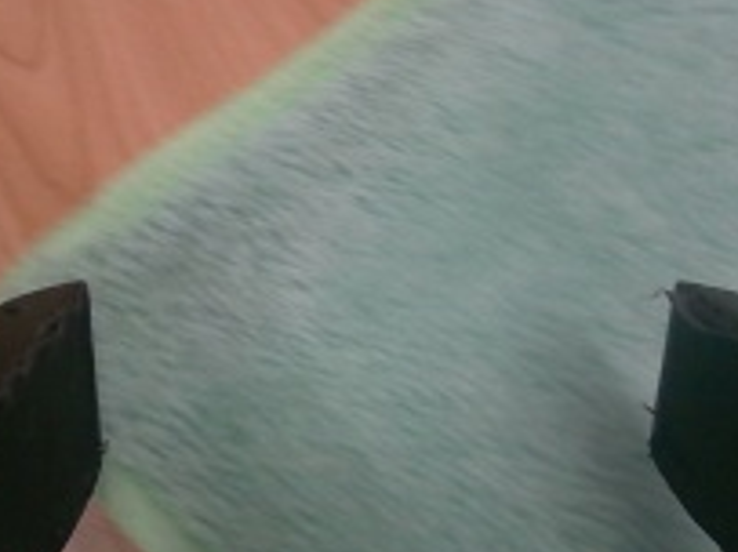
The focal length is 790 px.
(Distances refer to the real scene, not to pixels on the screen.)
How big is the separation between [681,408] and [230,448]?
0.068m

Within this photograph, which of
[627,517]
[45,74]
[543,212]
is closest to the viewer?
[627,517]

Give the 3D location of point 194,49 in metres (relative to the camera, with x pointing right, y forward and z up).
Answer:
(-0.037, 0.165, 0.048)

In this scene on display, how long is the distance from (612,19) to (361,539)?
0.356ft

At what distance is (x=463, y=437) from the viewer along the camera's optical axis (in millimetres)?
123

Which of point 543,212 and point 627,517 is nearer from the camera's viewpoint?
point 627,517

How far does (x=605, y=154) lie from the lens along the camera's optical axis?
144 millimetres

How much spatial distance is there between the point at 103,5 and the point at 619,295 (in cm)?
12.6

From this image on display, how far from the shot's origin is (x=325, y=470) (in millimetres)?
122

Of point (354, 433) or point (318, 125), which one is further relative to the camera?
point (318, 125)

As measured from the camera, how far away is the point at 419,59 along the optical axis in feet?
0.516

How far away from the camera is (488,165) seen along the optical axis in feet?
0.475

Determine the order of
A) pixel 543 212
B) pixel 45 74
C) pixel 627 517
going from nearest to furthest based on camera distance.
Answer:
1. pixel 627 517
2. pixel 543 212
3. pixel 45 74

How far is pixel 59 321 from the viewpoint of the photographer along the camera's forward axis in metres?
0.083

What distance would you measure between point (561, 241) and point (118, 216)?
81 mm

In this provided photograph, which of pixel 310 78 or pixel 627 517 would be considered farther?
pixel 310 78

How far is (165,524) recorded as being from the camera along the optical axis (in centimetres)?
12.0

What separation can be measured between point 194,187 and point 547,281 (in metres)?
0.067

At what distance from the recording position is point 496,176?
5.66 inches

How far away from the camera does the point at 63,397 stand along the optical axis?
82 mm

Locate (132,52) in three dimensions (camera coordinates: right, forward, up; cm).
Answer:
(-5.1, 16.6, 4.8)

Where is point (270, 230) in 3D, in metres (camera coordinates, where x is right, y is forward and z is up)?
(-0.018, 0.143, 0.008)

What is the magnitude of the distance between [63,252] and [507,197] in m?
0.082
